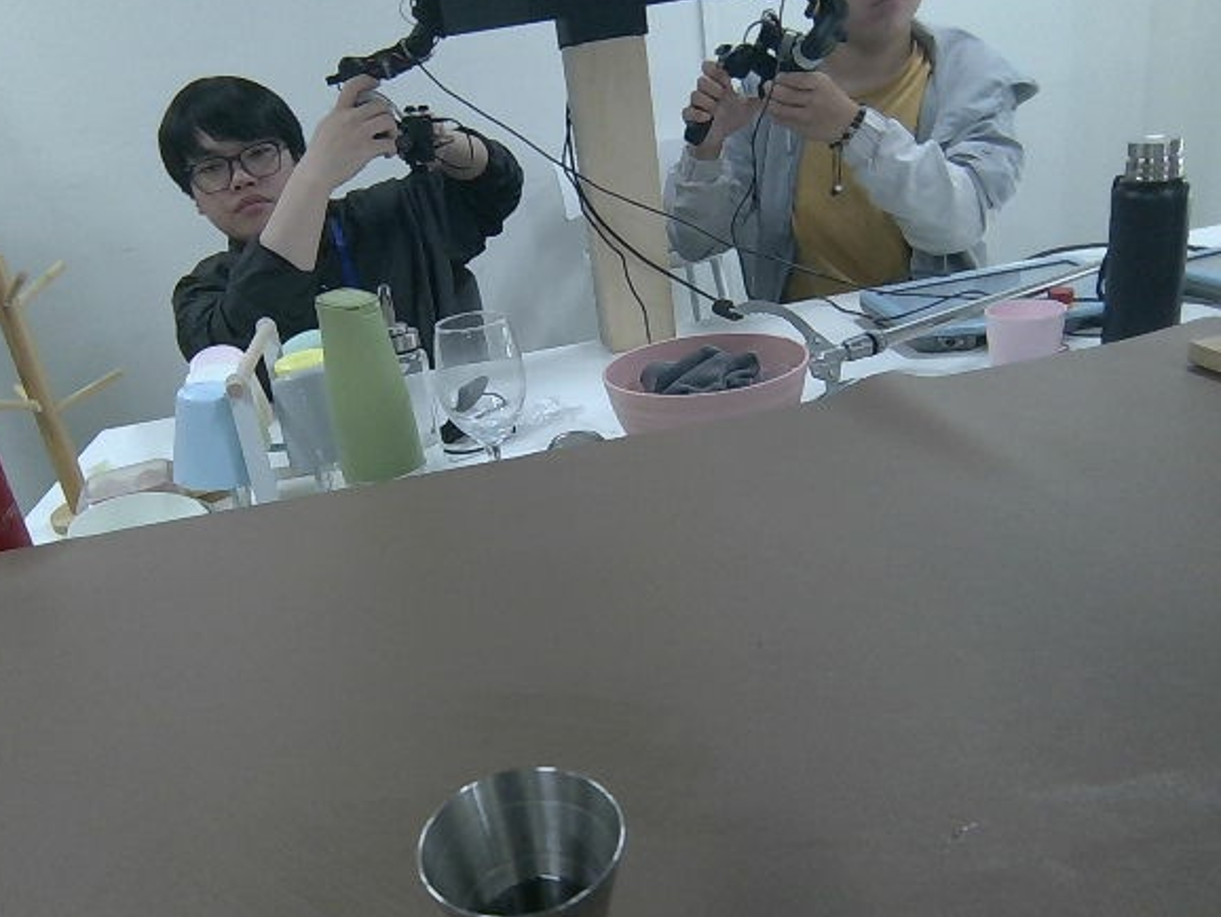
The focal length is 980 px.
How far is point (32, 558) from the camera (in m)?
0.72
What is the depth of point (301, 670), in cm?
52.6
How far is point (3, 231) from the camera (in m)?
2.33
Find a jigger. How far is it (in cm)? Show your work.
Location: (518, 854)
Endpoints: (419, 859), (606, 902)
Span in the image = sqrt((606 - 419)^2 + (902 - 859)^2) = 192 px
Physical span ≈ 4.4 cm
Distance = focal length * physical span / span in the image = 980 * 4.4 / 192 = 22.5 cm
